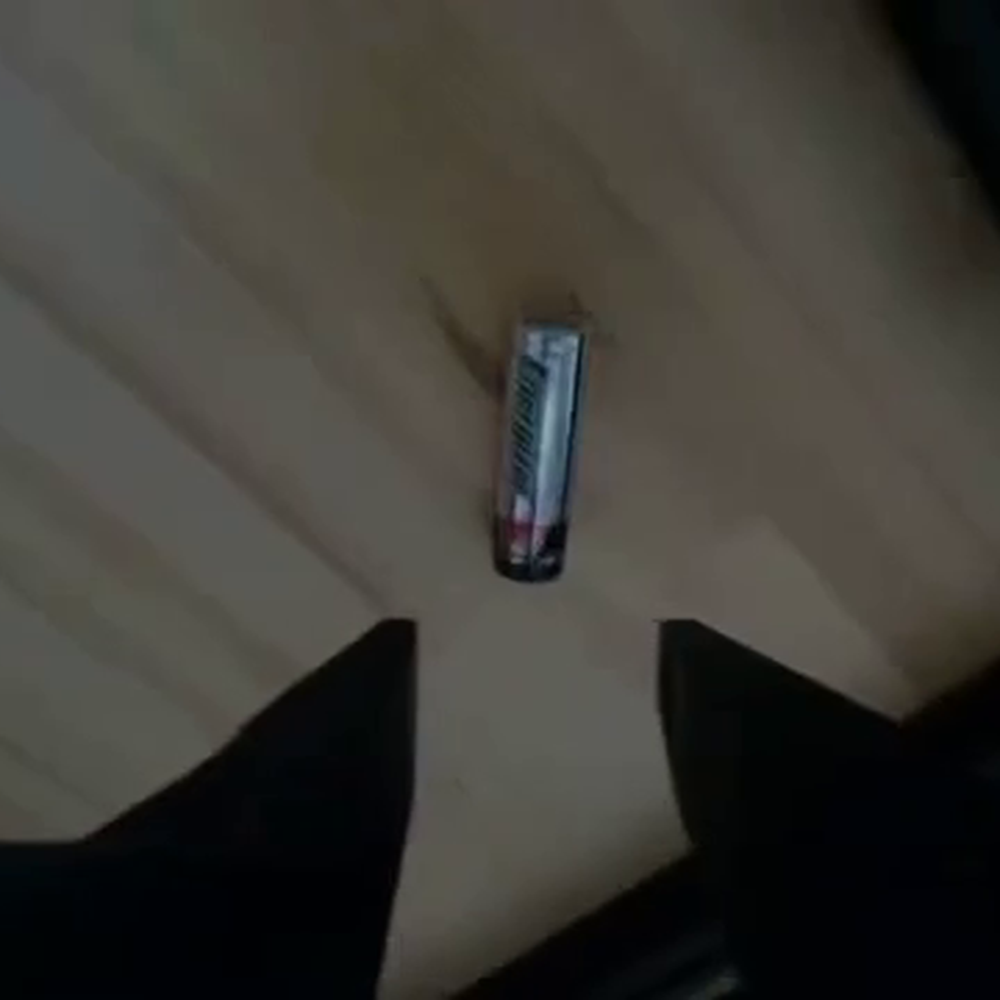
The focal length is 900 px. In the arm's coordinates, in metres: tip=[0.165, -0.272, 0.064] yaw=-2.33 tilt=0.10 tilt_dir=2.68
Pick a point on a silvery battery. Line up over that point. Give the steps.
Silvery battery: at (540, 448)
Where the gripper would land: (496, 443)
Gap right in the image: about 0.008 m
Gap up in the image: about 0.001 m
Image right, in the arm's axes = (cos(yaw), sin(yaw)) = (cos(-2.33), sin(-2.33)) = (-0.688, -0.725)
Image up, in the arm's axes = (-sin(yaw), cos(yaw)) = (0.725, -0.688)
Move = gap right * image right + gap up * image up = 0.008 * (-0.688, -0.725) + 0.001 * (0.725, -0.688) = (-0.005, -0.006) m
New position = tip + move = (0.165, -0.272) + (-0.005, -0.006) = (0.160, -0.278) m
Length of the move = sqrt((-0.005)^2 + (-0.006)^2) = 0.008 m
Lined up before the move (within 0.02 m)? 0.008 < 0.02, so yes
